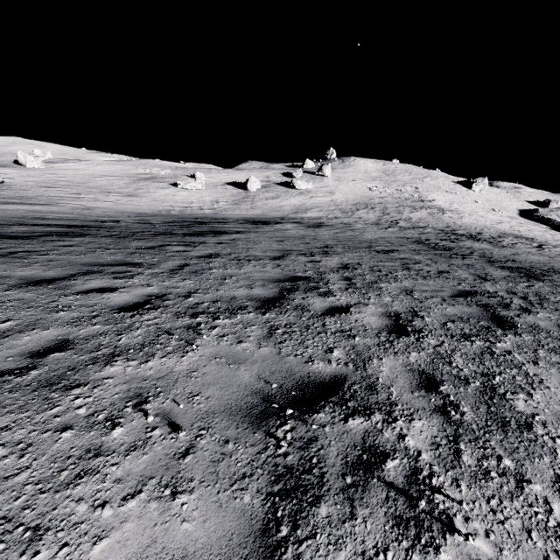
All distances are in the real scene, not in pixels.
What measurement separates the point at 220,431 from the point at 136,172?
5338 centimetres

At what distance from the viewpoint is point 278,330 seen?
3.96 m

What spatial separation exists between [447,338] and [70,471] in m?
4.55

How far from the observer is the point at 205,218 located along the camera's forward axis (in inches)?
925

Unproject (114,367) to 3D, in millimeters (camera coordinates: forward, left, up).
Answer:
(2850, 1688, -886)

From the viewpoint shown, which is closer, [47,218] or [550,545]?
[550,545]

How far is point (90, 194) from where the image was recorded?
31.9 meters

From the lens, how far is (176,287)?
538 centimetres

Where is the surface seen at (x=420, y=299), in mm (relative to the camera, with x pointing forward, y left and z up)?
(5906, -2962, -415)

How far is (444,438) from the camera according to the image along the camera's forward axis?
2.33 meters

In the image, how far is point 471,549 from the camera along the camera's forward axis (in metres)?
1.59

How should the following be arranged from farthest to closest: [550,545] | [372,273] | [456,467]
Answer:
[372,273]
[456,467]
[550,545]

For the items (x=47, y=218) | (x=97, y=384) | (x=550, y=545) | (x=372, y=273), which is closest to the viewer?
(x=550, y=545)

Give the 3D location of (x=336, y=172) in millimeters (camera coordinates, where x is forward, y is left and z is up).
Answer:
(60250, -12144, 23064)

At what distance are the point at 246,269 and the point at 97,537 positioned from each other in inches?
235

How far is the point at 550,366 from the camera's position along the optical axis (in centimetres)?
363

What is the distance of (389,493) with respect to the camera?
185 cm

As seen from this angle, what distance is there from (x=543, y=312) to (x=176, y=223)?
17226mm

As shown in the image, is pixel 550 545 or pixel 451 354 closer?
pixel 550 545

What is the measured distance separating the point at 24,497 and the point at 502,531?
9.38ft

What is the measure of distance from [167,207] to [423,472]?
34.4 m

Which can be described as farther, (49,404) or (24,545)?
(49,404)

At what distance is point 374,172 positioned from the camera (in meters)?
65.6
